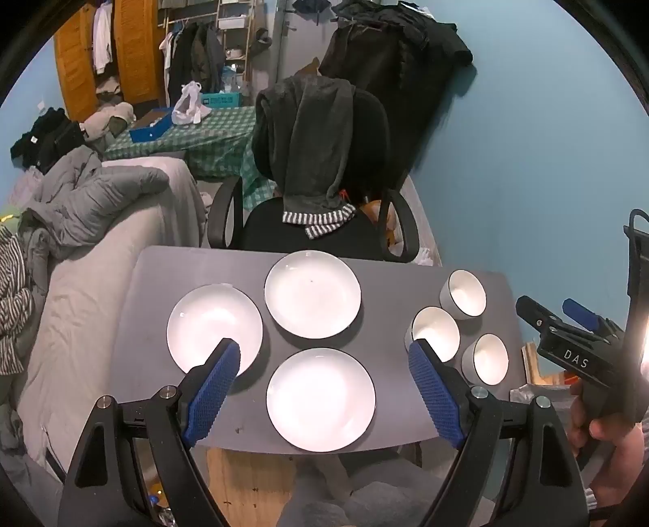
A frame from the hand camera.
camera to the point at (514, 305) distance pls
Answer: About 21.4 in.
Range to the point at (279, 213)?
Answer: About 33.2 in.
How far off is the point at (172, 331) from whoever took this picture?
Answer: About 14.4 in.
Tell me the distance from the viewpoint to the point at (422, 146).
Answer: About 40.5 in.
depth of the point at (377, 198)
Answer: About 51.5 in.
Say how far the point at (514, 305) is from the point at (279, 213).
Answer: About 31.8 in.
